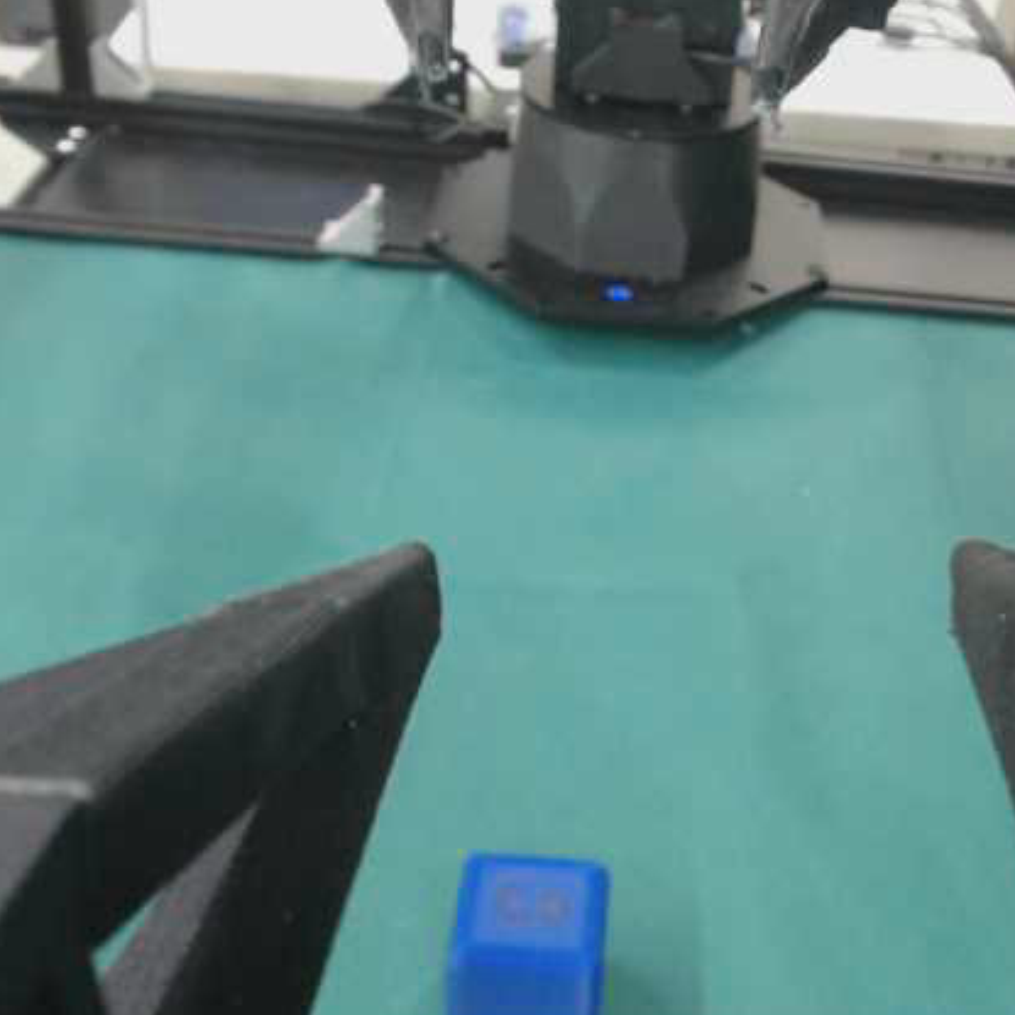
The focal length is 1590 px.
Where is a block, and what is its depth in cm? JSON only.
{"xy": [529, 950], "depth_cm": 40.2}
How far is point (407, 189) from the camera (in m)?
0.805
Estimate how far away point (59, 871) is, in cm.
8.4
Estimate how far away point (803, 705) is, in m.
0.552
